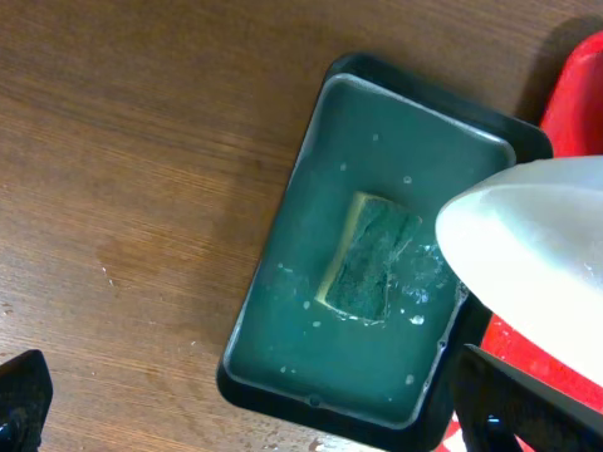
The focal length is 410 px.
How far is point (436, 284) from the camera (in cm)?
34.2
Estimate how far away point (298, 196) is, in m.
0.326
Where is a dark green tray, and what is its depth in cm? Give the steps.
Position in the image: (343, 374)
Opposite edges: (275, 220), (466, 292)
Apparent size = sqrt((466 - 275)^2 + (292 - 220)^2) = 204 px
Actual size ≈ 17.4 cm
Distance = focal length * actual size / apparent size = 410 * 17.4 / 204 = 35.0 cm
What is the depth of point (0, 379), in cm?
7.8
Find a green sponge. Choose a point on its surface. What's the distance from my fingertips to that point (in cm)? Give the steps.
Where the fingertips would meet: pixel (250, 371), depth ≈ 9.5 cm
Green sponge: pixel (382, 225), depth ≈ 33.1 cm
Forward = object depth - fingertip depth = 33.1 - 9.5 = 23.6 cm
Right of the fingertips ≈ 10.5 cm
Down from the fingertips ≈ -3.5 cm
Straight-line distance = sqrt(forward^2 + right^2 + down^2) = sqrt(23.6^2 + 10.5^2 + (-3.5)^2) = 26.1 cm
